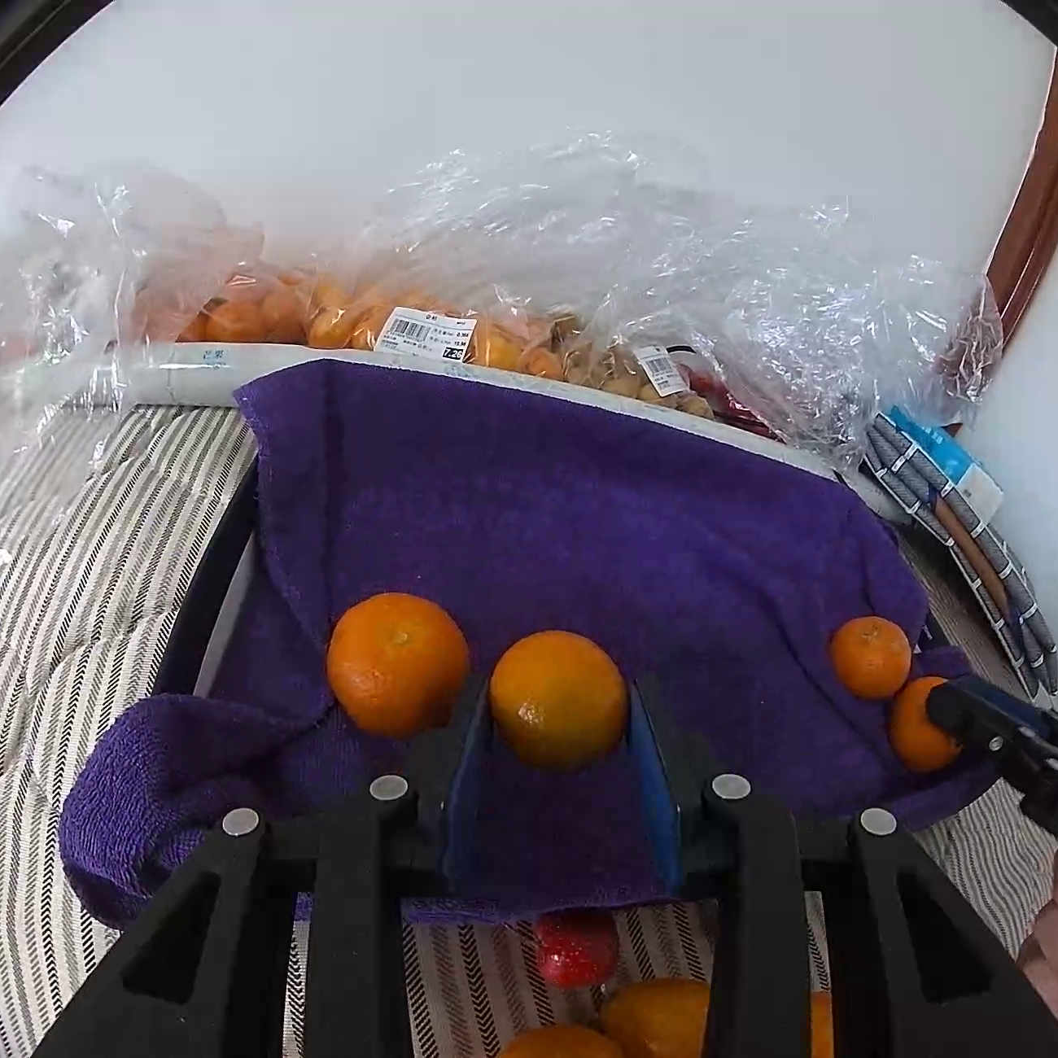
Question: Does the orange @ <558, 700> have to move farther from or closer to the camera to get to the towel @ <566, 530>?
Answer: farther

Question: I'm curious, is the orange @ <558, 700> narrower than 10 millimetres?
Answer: nope

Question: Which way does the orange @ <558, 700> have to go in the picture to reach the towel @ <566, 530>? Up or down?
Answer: up

